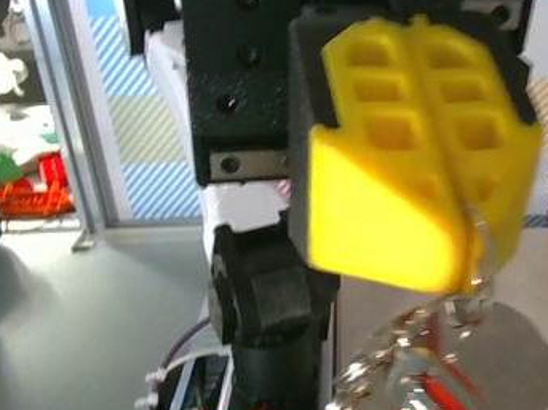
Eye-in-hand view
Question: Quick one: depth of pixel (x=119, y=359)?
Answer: Roughly 56.8 cm.

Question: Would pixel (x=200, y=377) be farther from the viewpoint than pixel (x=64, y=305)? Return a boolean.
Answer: False

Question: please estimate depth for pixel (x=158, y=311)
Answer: The camera is 63.0 cm from pixel (x=158, y=311).

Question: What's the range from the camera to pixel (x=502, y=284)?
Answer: That's 61.1 cm.

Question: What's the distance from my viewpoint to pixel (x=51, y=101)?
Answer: 73.3 cm, roughly.

